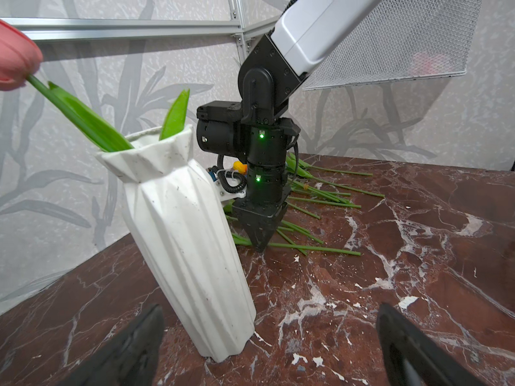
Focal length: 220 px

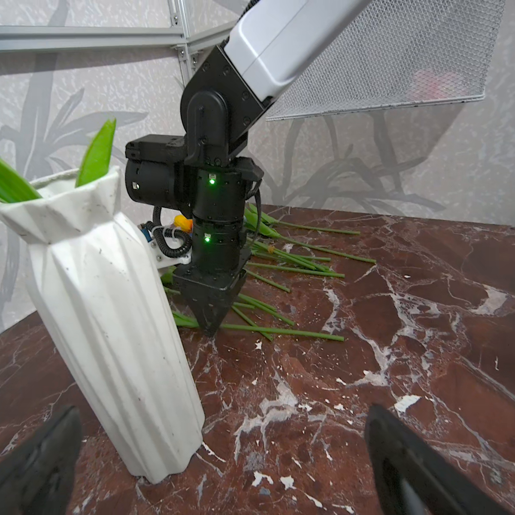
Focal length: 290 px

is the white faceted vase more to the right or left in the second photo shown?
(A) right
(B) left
B
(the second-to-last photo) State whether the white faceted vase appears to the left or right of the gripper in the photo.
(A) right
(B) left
B
